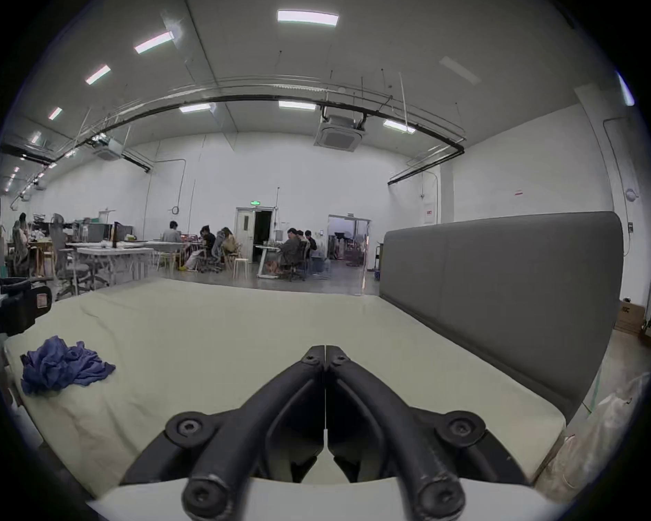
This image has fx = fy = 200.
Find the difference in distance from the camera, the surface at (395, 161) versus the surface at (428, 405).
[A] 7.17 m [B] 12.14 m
[A]

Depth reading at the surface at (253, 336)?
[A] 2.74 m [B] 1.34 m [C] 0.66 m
[C]

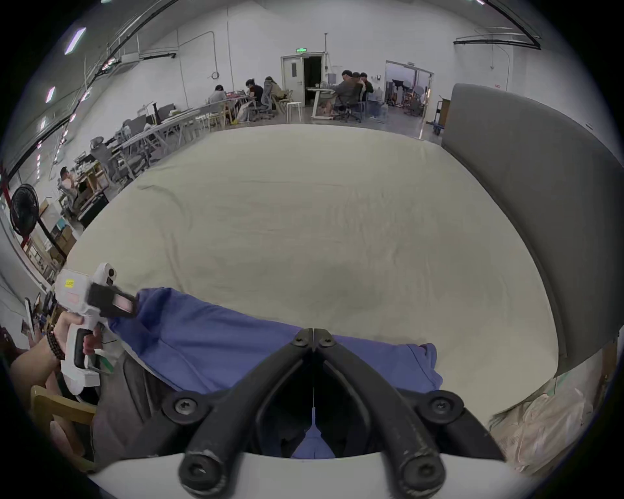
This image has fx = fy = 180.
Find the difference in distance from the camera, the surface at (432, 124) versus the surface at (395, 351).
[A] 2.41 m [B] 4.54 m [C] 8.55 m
[B]

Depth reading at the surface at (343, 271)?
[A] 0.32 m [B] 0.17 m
[A]

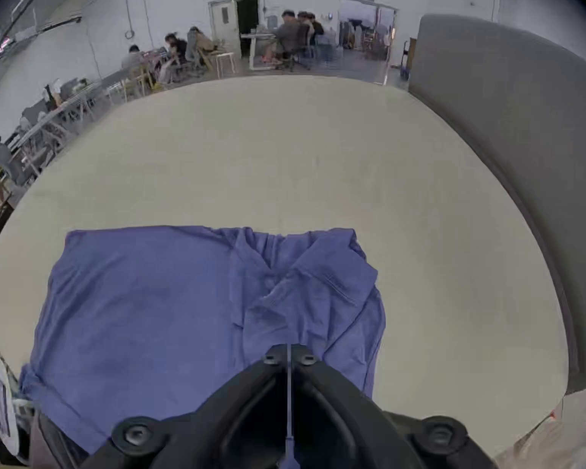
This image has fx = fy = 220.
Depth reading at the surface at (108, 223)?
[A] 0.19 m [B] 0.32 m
[B]

